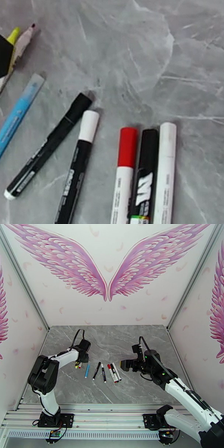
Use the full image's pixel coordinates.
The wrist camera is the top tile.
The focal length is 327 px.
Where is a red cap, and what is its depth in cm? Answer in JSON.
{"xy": [127, 141], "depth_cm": 29.8}
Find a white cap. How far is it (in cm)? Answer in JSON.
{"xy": [168, 135], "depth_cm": 28.0}
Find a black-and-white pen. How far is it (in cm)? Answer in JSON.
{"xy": [76, 178], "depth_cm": 31.3}
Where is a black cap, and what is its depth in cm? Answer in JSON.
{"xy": [150, 142], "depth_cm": 28.7}
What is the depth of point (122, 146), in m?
0.30
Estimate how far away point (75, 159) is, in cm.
32.0
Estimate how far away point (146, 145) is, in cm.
28.7
